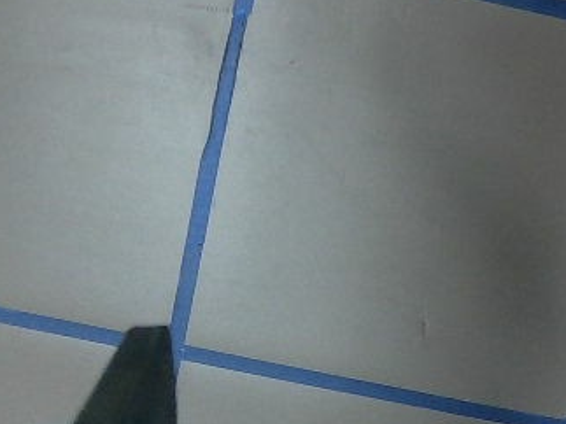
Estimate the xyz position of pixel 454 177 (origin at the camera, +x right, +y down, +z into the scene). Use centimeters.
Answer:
(9.4, -1.8, 44.1)

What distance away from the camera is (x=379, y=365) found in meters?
0.48

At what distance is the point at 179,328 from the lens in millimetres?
484

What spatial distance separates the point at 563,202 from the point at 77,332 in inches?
11.18

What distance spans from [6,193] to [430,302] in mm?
242

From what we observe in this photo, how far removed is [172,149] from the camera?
449 mm

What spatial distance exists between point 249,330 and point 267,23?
175mm

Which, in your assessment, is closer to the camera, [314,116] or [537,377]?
[314,116]

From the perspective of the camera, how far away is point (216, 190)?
0.45 meters

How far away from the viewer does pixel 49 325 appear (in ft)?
1.60

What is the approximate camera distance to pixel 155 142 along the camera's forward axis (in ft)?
1.47

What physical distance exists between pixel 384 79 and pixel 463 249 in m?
0.11

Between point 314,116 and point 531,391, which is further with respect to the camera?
point 531,391

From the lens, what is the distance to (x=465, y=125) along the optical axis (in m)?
0.43

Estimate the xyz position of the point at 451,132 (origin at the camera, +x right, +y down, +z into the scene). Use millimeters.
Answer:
(90, -43, 433)

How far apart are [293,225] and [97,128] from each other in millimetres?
118

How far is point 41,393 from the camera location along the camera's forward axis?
0.50m

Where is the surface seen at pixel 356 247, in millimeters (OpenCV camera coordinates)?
(41, 20, 459)

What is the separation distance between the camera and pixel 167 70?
43.5 centimetres

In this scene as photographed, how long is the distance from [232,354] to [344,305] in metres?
0.07

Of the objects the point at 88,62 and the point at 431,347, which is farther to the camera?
the point at 431,347
